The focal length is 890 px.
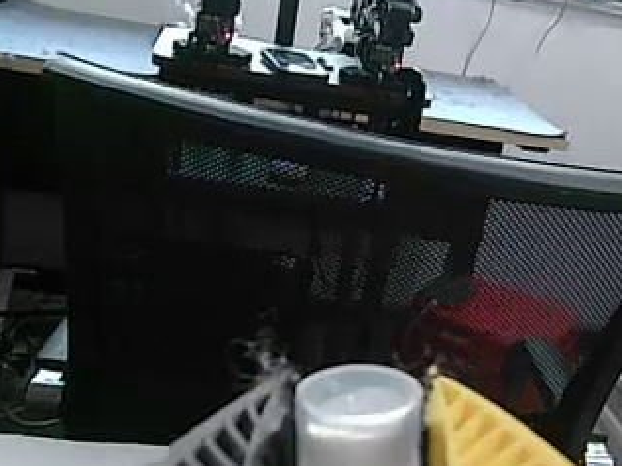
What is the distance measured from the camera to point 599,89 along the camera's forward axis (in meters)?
2.18

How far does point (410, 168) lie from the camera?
0.62m

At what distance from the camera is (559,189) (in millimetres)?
620

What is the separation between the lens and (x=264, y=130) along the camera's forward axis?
619 millimetres

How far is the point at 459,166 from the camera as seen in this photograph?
2.043 ft

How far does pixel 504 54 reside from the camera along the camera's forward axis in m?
2.15

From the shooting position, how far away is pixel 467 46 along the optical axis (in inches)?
84.46

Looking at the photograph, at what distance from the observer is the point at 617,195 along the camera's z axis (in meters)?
0.62
